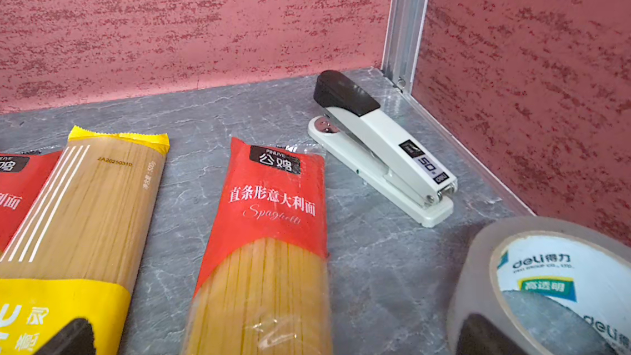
Would the yellow spaghetti pack near column 63, row 273 have to move rightward in the image to sit directly above or below the white stapler near column 360, row 134?
=> yes
To make space for a caption beside the white stapler near column 360, row 134, away from the yellow spaghetti pack near column 63, row 273, should the image be padded on the left or right edge?
=> right
